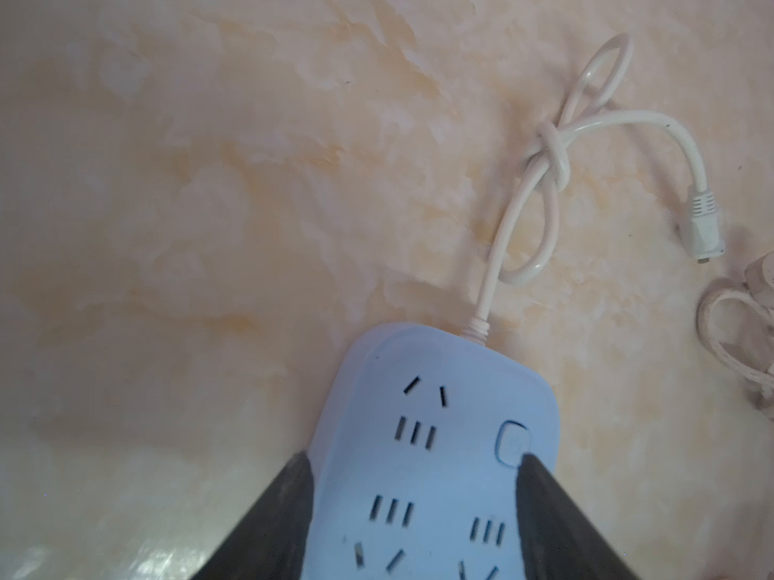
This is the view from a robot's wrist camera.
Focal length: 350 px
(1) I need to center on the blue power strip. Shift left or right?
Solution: right
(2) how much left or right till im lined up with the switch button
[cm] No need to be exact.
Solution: right 4 centimeters
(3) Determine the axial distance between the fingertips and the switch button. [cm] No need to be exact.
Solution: ~4 centimeters
